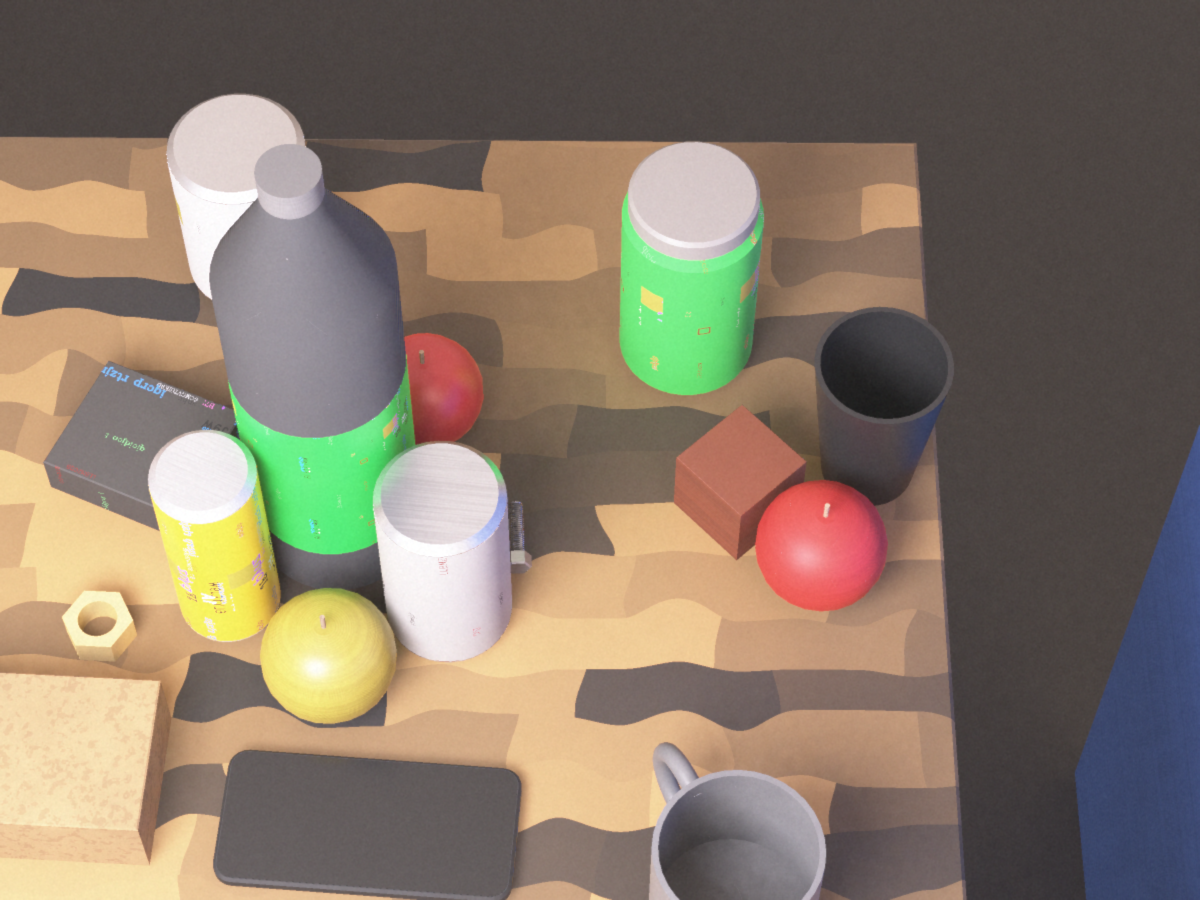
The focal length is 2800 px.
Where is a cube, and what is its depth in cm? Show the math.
Location: (735, 479)
Edges: (696, 522), (776, 435)
Size in the image = √((776 − 696)² + (522 − 435)²) = 118 px
Actual size ≈ 6.5 cm
Depth = focal length × actual size ÷ size in the image = 2800 × 6.5 ÷ 118 = 154.2 cm
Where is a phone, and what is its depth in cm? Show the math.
Location: (368, 827)
Edges: (220, 816), (516, 838)
Size in the image = √((516 − 220)² + (838 − 816)²) = 297 px
Actual size ≈ 15.0 cm
Depth = focal length × actual size ÷ size in the image = 2800 × 15.0 ÷ 297 = 141.4 cm
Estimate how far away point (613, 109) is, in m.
2.790
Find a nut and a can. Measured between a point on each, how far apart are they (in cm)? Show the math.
Nut: at (95, 609), depth ≈ 146.9 cm
Can: at (444, 550), depth ≈ 136.1 cm
Difference in the image plane ≈ 19.2 cm
Depth difference = 146.9 − 136.1 = 10.8 cm
Straight-line distance = √(difference in the image plane² + depth difference²) = √(19.2² + 10.8²) = 22.0 cm
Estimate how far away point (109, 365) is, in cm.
152.5
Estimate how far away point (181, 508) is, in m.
1.356
